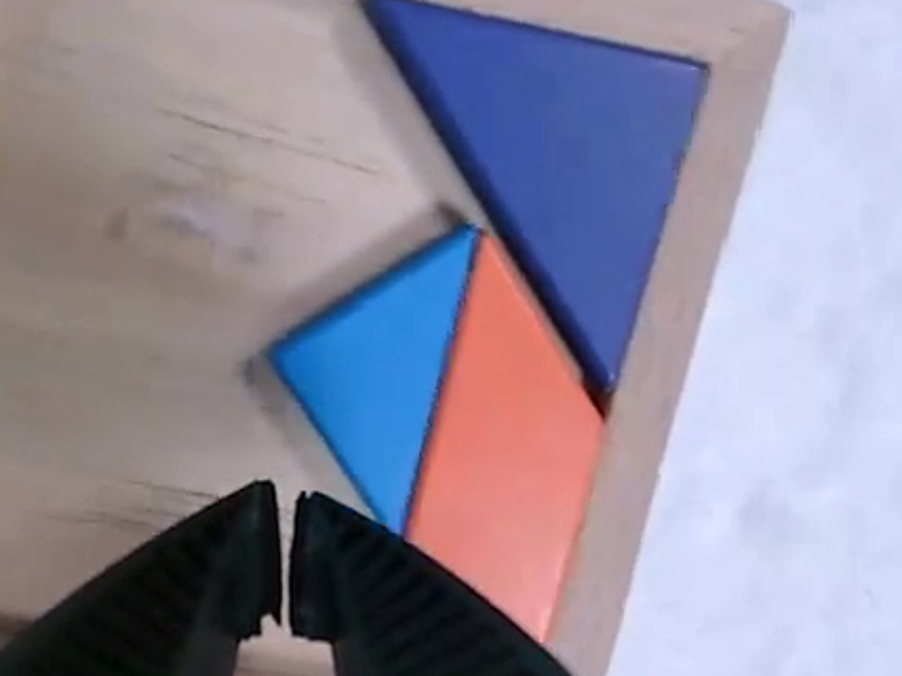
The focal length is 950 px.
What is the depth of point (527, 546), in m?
0.139
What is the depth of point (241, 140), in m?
0.136
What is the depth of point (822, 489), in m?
0.144
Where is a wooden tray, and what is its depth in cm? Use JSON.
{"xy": [131, 51], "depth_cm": 13.4}
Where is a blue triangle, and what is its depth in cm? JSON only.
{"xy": [365, 363], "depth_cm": 13.5}
